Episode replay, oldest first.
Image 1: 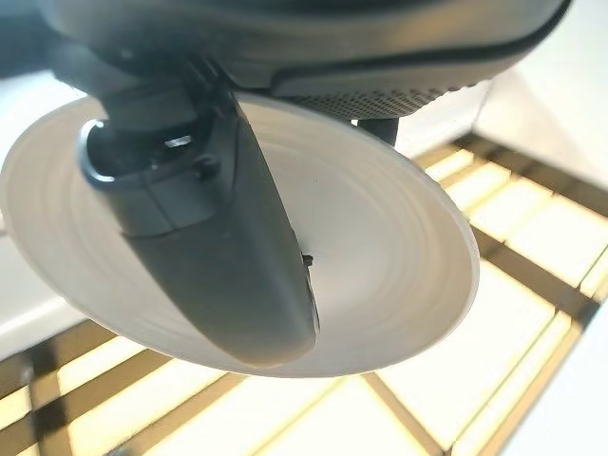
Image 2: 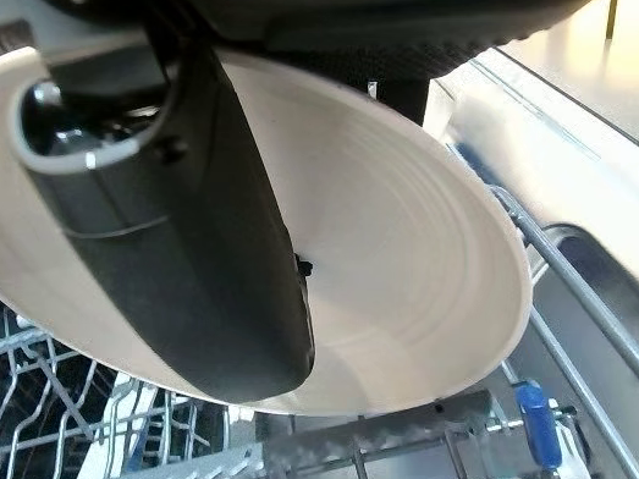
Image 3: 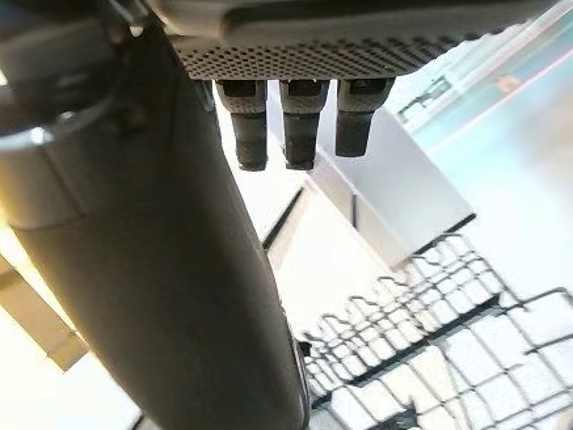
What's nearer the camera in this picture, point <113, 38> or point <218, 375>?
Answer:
Point <113, 38>
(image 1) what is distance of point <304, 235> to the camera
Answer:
15.4 cm
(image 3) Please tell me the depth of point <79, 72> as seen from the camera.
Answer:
4.8 cm
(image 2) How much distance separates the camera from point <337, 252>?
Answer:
15.1 cm
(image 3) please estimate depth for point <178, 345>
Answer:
6.4 cm
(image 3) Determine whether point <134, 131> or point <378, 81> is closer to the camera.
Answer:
Point <134, 131>
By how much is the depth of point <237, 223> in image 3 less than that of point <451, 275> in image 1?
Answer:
6.8 cm
